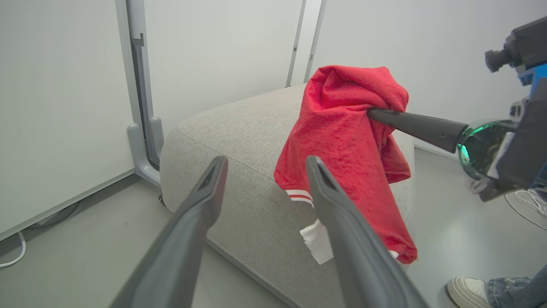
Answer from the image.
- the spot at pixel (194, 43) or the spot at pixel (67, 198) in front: The spot at pixel (67, 198).
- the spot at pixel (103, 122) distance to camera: 0.573 m.
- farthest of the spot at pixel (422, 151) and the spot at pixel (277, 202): The spot at pixel (422, 151).
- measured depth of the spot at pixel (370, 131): 0.205 m.
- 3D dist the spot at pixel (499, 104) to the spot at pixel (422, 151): 0.497 m.
